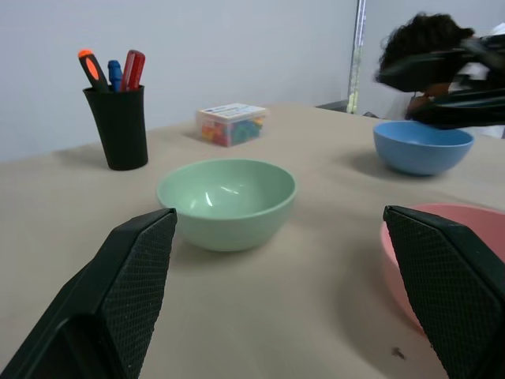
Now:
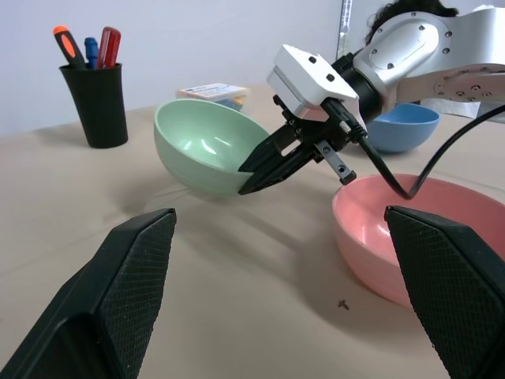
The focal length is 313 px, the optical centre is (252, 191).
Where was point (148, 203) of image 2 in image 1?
hidden
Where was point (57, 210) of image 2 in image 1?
[77, 237]
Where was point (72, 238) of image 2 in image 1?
hidden
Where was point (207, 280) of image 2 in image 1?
[241, 320]
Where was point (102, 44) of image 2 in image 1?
[127, 67]
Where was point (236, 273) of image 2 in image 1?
[272, 312]
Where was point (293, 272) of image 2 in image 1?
[335, 311]
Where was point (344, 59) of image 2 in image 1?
moved
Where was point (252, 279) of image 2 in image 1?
[290, 319]
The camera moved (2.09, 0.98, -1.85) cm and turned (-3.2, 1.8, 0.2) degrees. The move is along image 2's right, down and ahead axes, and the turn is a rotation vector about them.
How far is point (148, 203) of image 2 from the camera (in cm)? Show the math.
Same point in image 1: hidden, so can't triangulate
Depth ≈ 34.7 cm
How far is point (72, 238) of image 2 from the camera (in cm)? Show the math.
Same point in image 1: hidden, so can't triangulate
Depth ≈ 29.4 cm
